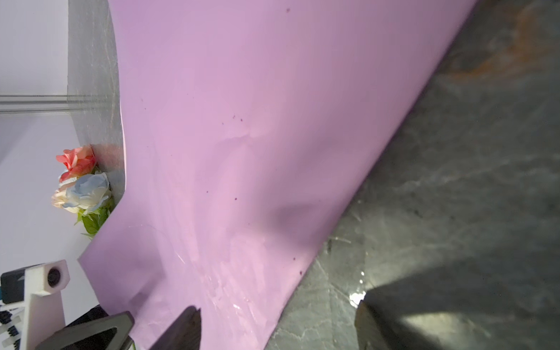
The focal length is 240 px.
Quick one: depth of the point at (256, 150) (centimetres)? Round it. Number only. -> 11
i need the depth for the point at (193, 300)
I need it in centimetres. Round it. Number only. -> 21
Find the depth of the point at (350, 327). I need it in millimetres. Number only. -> 101
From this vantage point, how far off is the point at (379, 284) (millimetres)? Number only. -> 87
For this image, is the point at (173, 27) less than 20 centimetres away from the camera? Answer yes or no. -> yes
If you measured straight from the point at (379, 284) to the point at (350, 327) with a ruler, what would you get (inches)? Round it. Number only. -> 1
